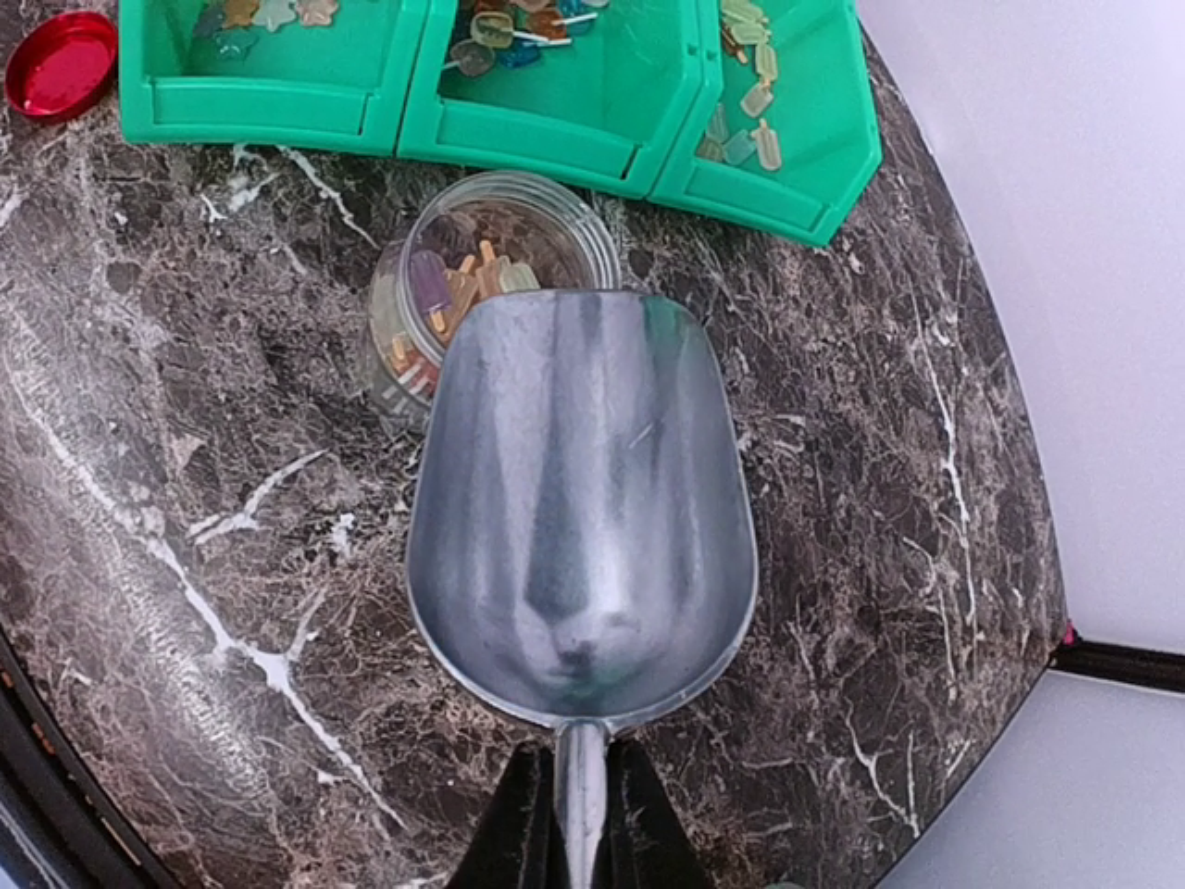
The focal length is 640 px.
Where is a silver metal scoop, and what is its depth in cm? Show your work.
Pixel: (582, 550)
Endpoints: (410, 589), (756, 589)
Span in the image = 756 − 410 = 346 px
Physical span ≈ 5.5 cm
Distance = focal length × physical span / span in the image = 640 × 5.5 / 346 = 10.2 cm
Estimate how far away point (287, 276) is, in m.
0.26
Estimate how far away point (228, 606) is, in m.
0.24
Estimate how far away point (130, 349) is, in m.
0.23
